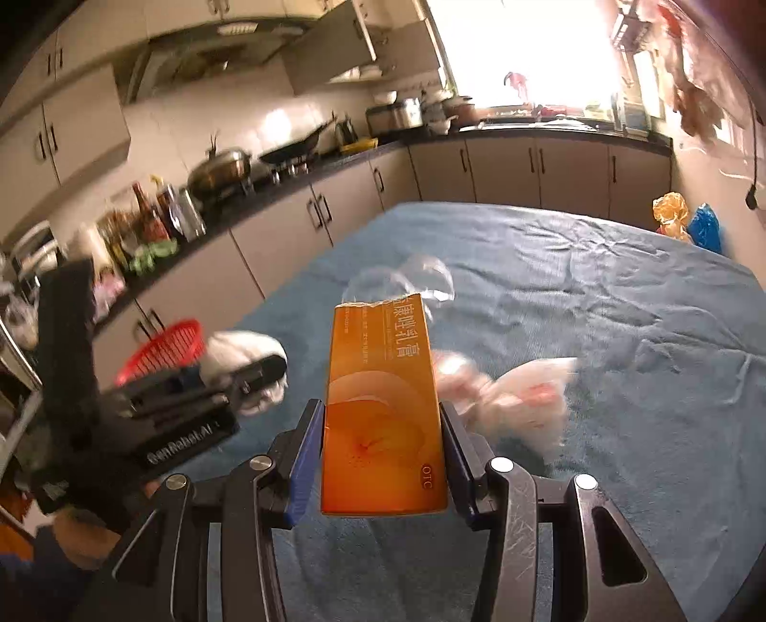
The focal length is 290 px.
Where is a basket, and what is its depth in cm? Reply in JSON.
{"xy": [179, 344], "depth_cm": 43.4}
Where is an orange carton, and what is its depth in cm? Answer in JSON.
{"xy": [381, 454], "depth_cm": 10.1}
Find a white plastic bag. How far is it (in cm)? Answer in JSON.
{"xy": [525, 405], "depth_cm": 13.5}
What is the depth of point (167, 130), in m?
0.876
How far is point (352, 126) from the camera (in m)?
1.587
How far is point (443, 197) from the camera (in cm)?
155.0
